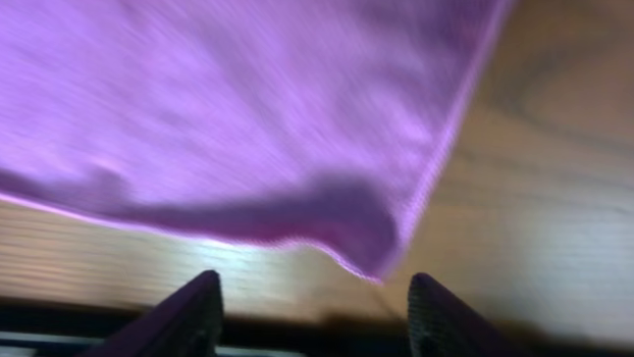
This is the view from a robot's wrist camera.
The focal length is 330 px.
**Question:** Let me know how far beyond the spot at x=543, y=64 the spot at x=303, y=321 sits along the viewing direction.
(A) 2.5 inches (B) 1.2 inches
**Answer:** (A)

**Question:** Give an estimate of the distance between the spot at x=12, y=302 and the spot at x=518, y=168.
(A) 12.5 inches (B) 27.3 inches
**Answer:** (A)

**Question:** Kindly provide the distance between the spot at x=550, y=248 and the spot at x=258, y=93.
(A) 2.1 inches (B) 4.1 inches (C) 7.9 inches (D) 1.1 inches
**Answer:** (C)

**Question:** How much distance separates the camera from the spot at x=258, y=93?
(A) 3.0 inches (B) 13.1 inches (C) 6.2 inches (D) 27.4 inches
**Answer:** (C)

